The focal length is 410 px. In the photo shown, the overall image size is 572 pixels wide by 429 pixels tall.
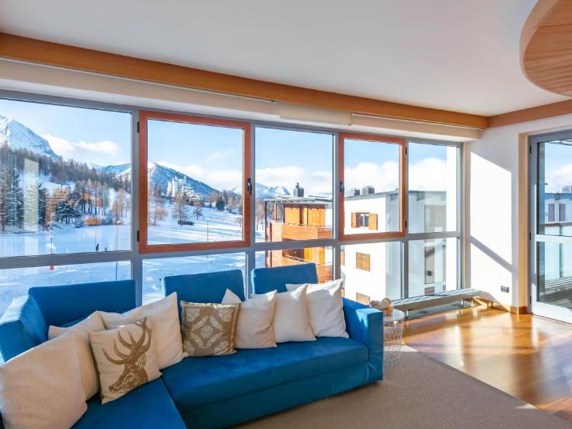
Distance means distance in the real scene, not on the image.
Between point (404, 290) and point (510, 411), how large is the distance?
2785mm

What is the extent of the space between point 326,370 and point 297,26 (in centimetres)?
237

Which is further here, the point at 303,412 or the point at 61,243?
the point at 61,243

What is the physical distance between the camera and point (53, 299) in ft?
9.23

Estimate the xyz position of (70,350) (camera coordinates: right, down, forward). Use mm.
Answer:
(-1072, 686, 2154)

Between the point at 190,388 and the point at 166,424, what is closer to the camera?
the point at 166,424

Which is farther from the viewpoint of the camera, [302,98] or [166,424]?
[302,98]

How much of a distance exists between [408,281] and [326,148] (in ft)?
6.92

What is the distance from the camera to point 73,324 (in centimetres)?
275

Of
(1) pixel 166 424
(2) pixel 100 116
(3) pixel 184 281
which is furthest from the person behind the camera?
(2) pixel 100 116

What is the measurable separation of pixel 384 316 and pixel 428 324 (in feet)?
2.83

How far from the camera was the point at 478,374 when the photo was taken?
10.8ft

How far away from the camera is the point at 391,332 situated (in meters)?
4.08

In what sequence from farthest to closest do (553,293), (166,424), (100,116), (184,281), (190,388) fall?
1. (553,293)
2. (100,116)
3. (184,281)
4. (190,388)
5. (166,424)

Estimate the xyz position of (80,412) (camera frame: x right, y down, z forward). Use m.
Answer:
(-1.00, 0.97, 2.08)

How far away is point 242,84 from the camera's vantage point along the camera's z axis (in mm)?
3972

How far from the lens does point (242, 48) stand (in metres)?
3.26

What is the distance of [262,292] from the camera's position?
3498mm

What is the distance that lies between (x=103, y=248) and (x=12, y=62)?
62.1 inches

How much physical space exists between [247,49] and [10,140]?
2.06m

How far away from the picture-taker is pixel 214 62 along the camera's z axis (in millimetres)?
3595

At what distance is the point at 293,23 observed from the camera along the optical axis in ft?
9.16

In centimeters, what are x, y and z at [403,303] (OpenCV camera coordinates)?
(146, 110, 499)
